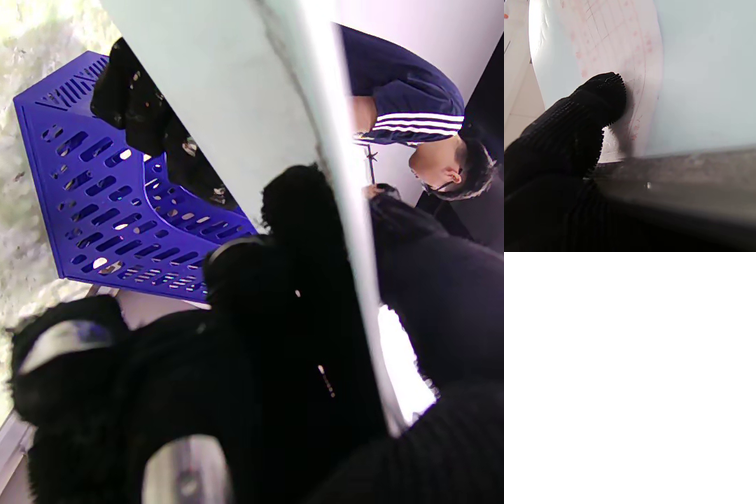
depth to pixel (16, 45): 39 centimeters.
depth to pixel (49, 270): 55 centimeters.
depth to pixel (401, 35): 348 centimeters.
depth to pixel (447, 35): 349 centimeters.
depth to pixel (500, 109): 354 centimeters.
depth to pixel (451, 219): 436 centimeters.
